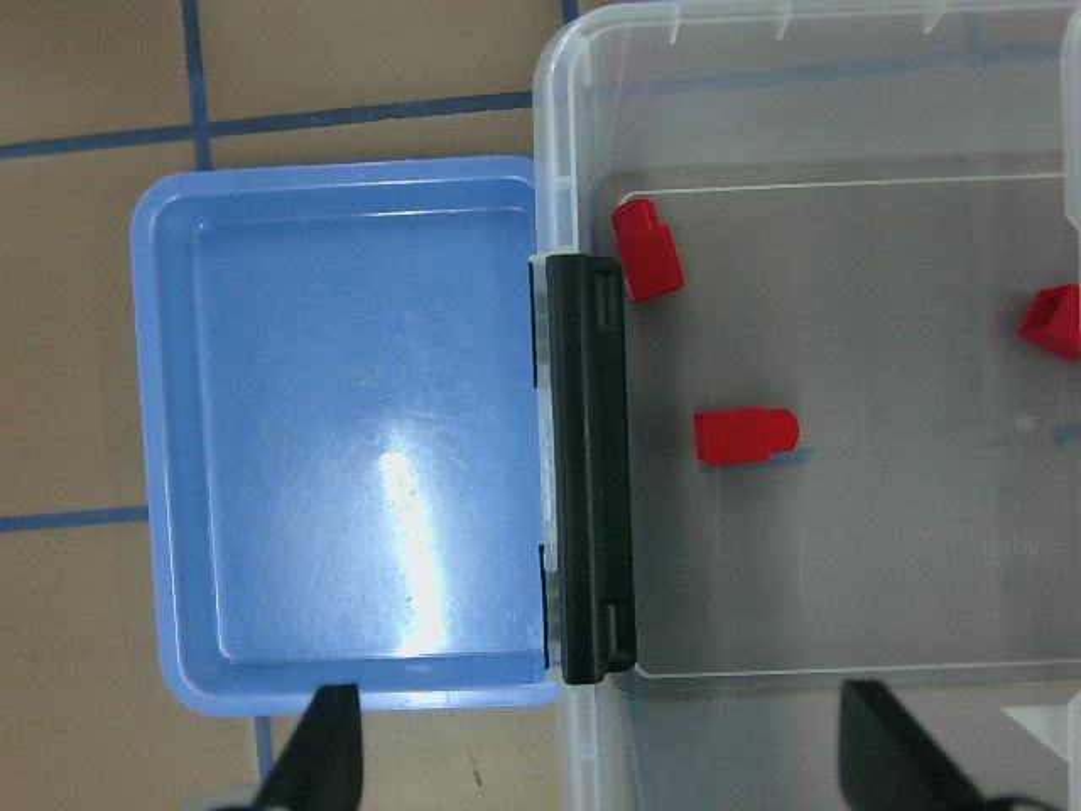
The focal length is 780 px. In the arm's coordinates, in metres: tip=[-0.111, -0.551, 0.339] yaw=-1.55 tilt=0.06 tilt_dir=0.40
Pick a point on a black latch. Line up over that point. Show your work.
Black latch: pixel (595, 609)
Going straight down, the gripper lands at: (584, 527)
Gap right in the picture ≈ 0.004 m
Gap up in the picture ≈ -0.034 m
Picture right, in the arm's axes = (cos(yaw), sin(yaw)) = (cos(-1.55), sin(-1.55)) = (0.021, -1.000)
Picture up, in the arm's axes = (-sin(yaw), cos(yaw)) = (1.000, 0.021)
Move = gap right × picture right + gap up × picture up = 0.004 × (0.021, -1.000) + (-0.034) × (1.000, 0.021) = (-0.034, -0.005) m
Target = tip + move = (-0.111, -0.551) + (-0.034, -0.005) = (-0.145, -0.556) m
Length of the move = √((-0.034)² + (-0.005)²) = 0.034 m
Lined up before moving (within 0.02 m)? 0.034 ≥ 0.02, so no
